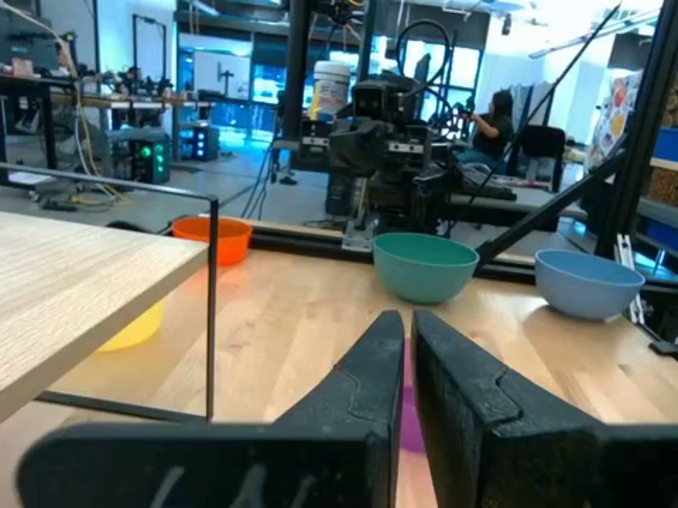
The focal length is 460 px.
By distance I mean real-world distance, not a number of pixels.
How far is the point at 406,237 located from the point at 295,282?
0.198 m

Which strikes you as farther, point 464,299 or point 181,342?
point 464,299

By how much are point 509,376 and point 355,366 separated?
2.5cm

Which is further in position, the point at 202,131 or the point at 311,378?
the point at 202,131

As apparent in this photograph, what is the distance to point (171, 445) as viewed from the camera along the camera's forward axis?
0.035m

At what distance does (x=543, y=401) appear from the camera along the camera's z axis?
0.204 feet

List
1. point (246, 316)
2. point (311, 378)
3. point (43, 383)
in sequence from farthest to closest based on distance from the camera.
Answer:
point (246, 316) > point (311, 378) > point (43, 383)

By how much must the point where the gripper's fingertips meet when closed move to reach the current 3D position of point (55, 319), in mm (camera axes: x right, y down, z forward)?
(-135, 7, 89)

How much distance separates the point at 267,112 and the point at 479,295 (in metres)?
4.758

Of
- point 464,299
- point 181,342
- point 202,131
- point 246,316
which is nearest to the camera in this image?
point 181,342

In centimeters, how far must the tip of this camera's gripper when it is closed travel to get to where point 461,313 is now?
53.1

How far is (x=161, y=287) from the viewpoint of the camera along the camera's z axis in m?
0.255

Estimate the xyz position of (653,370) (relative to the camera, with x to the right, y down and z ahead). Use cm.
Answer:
(37.1, 13.8, 51.1)

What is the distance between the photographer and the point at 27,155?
4.542 meters

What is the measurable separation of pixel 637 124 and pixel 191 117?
5.128m

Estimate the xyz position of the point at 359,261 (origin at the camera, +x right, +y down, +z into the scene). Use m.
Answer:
(0.036, 0.013, 0.775)

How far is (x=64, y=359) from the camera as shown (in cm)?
18.0

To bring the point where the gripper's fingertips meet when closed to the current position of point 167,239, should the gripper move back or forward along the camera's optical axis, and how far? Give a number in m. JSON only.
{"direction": "forward", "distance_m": 0.206}

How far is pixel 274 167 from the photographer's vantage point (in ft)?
3.896

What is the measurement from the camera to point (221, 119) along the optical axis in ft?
16.648

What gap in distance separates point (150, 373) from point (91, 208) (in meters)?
3.760

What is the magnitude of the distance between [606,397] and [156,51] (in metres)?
5.333

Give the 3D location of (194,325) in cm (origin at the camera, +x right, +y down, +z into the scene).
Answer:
(-15.7, 7.8, 50.9)

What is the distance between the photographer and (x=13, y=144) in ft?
15.085

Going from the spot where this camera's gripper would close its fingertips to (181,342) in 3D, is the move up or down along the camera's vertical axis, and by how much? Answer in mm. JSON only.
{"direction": "down", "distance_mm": 69}

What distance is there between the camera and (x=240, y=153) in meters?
5.281

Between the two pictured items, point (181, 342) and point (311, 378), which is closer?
point (311, 378)
